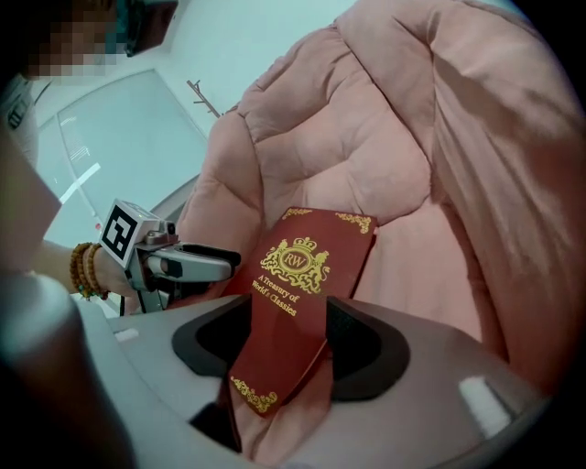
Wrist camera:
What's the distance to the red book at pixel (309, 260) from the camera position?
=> 17.6 cm
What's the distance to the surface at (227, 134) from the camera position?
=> 35.0 cm
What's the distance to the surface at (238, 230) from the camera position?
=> 31.0 cm
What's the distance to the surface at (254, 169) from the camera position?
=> 35.5 cm
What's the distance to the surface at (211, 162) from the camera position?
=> 33.3 cm
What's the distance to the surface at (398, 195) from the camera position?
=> 16.6 cm
